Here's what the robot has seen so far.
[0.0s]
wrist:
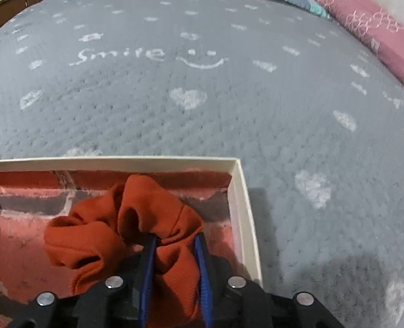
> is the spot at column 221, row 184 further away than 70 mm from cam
Yes.
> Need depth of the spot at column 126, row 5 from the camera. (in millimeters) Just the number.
561
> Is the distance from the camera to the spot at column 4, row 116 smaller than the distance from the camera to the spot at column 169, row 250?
No.
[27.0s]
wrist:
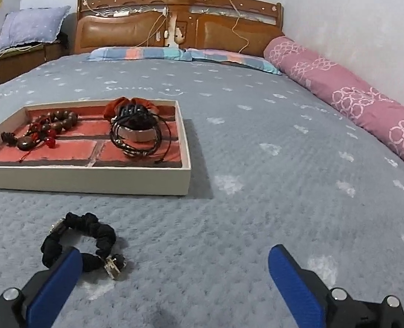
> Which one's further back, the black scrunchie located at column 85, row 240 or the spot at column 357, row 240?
spot at column 357, row 240
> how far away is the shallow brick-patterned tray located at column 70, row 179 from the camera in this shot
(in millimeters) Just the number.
208
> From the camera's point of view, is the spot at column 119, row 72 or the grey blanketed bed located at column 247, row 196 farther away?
spot at column 119, row 72
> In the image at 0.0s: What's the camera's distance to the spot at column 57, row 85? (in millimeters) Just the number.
243
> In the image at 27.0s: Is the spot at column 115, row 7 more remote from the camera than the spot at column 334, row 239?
Yes.
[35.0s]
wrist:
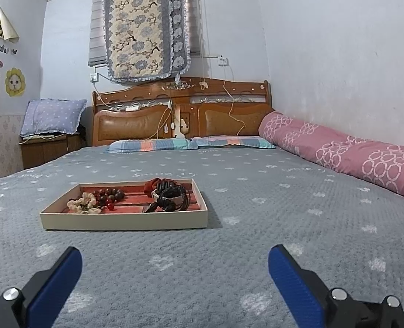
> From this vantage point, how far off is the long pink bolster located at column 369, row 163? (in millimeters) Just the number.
675
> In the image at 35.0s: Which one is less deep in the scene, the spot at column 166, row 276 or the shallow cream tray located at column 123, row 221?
spot at column 166, row 276
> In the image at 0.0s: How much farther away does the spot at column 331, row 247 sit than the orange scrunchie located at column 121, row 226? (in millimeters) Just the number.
42
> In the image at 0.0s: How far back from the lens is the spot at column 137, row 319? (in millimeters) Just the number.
57
